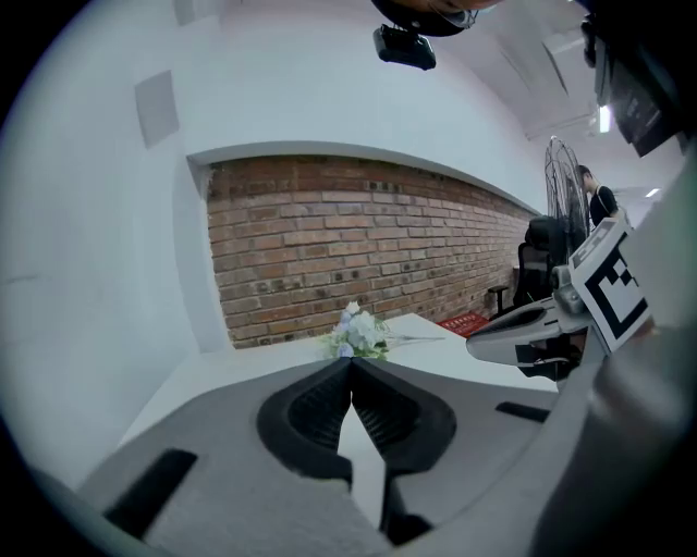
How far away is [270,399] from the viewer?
0.052 m

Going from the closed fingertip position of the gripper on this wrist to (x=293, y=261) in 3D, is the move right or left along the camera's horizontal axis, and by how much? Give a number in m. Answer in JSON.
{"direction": "left", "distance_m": 0.237}

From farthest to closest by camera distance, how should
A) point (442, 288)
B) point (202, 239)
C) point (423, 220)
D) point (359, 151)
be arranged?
point (442, 288) > point (423, 220) > point (359, 151) > point (202, 239)

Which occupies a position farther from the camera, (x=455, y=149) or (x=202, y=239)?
(x=455, y=149)

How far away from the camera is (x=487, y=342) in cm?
12.7

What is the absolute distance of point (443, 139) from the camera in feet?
2.210

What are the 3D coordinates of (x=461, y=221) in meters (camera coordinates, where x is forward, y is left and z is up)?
(0.961, -0.764, 0.390)

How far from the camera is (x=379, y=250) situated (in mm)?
779

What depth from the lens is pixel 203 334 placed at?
431 millimetres

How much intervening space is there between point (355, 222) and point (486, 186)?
110.9 centimetres

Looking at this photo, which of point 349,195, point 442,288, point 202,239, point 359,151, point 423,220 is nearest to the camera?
point 202,239

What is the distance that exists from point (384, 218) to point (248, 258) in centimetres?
64.1

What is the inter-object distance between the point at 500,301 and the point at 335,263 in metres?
1.426

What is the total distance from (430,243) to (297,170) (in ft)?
2.578

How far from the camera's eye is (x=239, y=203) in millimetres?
558

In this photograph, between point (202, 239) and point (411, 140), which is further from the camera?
point (411, 140)

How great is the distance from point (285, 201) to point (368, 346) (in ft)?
2.044

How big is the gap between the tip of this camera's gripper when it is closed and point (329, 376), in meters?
0.037

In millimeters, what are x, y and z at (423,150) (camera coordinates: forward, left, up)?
(635, -357, 618)

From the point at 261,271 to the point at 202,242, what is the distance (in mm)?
266

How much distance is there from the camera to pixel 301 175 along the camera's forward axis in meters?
0.622

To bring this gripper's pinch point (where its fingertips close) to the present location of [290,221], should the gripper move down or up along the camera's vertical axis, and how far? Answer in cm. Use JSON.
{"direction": "up", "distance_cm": 28.8}

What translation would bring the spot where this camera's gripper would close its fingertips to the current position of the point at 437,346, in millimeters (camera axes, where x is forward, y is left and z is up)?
(267, -219, -123)

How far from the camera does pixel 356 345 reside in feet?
1.051

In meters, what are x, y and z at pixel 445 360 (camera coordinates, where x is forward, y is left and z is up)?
(0.319, -0.220, -0.187)

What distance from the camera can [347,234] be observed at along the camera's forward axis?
2.360 ft
